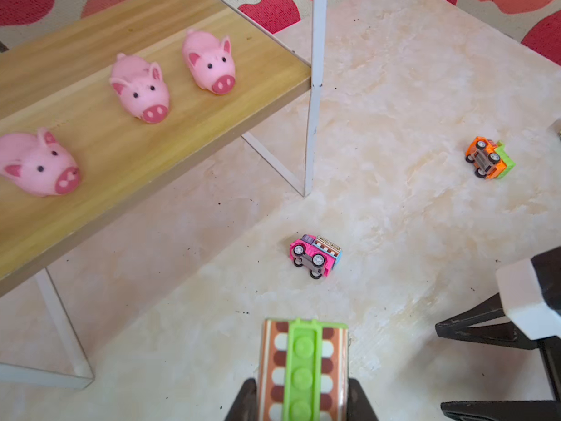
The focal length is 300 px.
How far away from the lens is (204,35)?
0.738 ft

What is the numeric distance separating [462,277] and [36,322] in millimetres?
444

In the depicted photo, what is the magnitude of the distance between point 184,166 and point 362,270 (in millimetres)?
210

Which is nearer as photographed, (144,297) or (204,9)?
(204,9)

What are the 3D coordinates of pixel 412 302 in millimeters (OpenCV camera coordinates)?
(136, 88, 303)

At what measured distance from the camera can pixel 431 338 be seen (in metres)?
0.285

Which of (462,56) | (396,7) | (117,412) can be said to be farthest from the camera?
(396,7)

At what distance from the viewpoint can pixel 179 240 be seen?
36.0 cm

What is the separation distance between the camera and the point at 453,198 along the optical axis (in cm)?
35.8

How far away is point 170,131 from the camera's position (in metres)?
0.218

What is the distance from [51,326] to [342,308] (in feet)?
0.973

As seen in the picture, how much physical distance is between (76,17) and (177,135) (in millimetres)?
312

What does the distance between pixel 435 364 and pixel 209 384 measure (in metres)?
0.212

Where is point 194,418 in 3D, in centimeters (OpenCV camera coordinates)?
(-7.6, 17.3, 27.1)

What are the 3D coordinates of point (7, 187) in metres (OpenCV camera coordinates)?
(-0.170, -0.013, 0.203)

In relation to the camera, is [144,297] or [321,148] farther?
[321,148]

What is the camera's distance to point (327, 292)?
316mm

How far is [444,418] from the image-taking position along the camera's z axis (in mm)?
253

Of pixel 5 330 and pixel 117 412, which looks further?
pixel 5 330

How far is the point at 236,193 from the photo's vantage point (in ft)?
1.268

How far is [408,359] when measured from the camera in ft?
0.912

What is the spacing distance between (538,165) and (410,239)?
0.670 feet

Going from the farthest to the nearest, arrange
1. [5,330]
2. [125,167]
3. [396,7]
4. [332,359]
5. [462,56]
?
[396,7], [462,56], [5,330], [125,167], [332,359]
